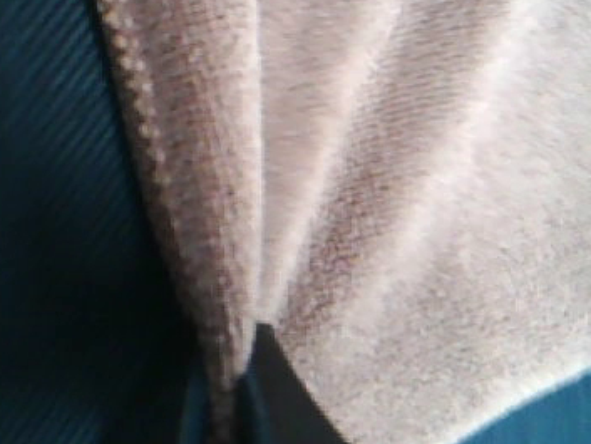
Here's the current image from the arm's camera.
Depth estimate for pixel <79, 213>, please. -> approximately 10.8 cm
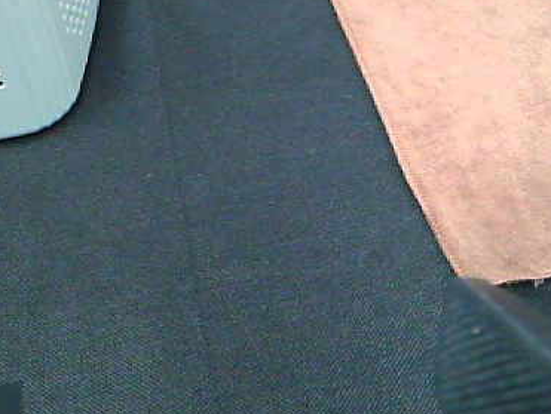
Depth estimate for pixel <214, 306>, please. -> approximately 39.8 cm
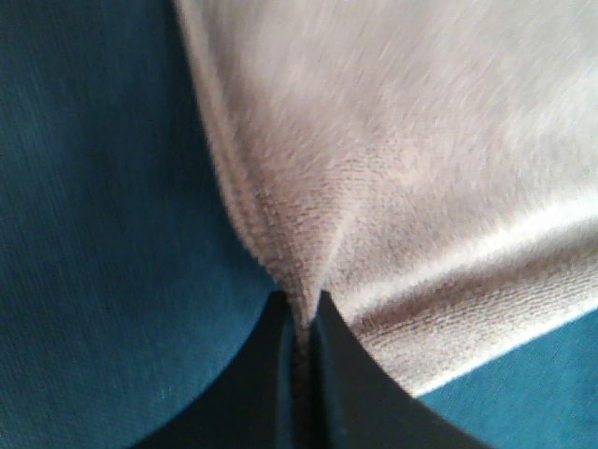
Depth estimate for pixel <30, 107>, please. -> approximately 11.4 cm
